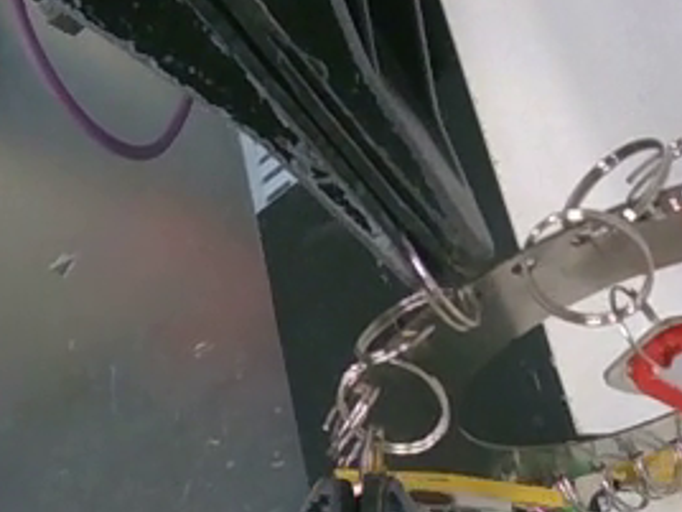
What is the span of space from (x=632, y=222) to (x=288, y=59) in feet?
0.21

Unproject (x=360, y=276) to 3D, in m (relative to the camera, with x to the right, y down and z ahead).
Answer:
(0.008, 0.010, 0.473)

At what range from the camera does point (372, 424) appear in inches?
8.68

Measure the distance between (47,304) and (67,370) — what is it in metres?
0.05

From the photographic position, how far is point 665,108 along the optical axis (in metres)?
0.39

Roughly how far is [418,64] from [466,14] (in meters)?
0.28

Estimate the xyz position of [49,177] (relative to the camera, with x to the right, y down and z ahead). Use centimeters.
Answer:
(-17.4, -4.6, 67.0)

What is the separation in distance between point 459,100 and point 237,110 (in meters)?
0.30

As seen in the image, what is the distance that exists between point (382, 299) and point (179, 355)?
134mm

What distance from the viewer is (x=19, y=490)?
2.010ft

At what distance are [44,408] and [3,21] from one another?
0.938ft

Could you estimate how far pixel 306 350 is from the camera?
484 mm

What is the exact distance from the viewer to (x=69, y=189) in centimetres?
65.2

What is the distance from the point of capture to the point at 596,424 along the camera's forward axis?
0.38 m

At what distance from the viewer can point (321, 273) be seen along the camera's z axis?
49.0 cm

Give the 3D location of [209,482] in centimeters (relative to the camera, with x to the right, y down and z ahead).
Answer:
(-6.1, 10.6, 50.7)

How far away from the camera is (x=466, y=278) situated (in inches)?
7.46

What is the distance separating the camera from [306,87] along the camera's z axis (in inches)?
6.78
